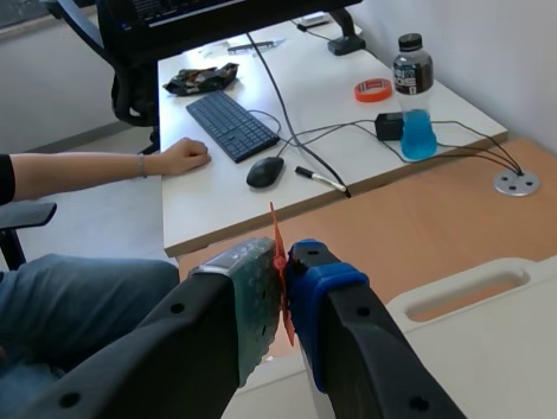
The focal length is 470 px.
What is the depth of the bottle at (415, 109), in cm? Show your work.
Actual span ≈ 22.5 cm
Edge pixels: (411, 33), (418, 159)
Span in the image = √((418 - 411)² + (159 - 33)²) = 126 px
Depth = focal length · actual span / span in the image = 470 · 22.5 / 126 = 83.9 cm
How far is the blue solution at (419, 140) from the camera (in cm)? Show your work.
Actual span ≈ 9.0 cm
Edge pixels: (419, 110), (419, 159)
Span in the image = 159 - 110 = 49 px
Depth = focal length · actual span / span in the image = 470 · 9.0 / 49 = 86.3 cm
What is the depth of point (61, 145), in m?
3.001
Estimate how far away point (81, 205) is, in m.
2.518
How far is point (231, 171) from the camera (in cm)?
99.7
